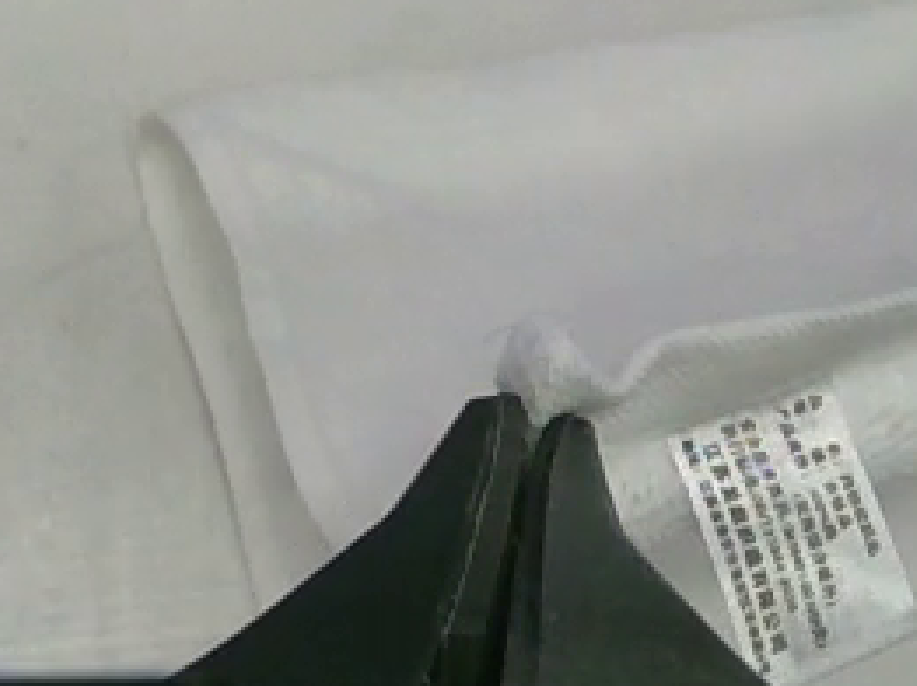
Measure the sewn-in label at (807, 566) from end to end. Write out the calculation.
True size ≈ 3.2 cm
Edges: (754, 411), (841, 663)
Size in the image = √((841 − 754)² + (663 − 411)²) = 267 px
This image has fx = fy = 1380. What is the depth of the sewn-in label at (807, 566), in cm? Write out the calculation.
Distance from the camera = focal length × true size ÷ size in the image = 1380 × 3.2 ÷ 267 = 16.5 cm
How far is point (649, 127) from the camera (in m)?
0.433
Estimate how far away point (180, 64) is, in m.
0.383
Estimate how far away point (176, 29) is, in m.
0.385
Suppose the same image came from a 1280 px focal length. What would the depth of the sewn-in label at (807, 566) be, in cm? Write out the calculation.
Distance from the camera = focal length × true size ÷ size in the image = 1280 × 3.2 ÷ 267 = 15.3 cm
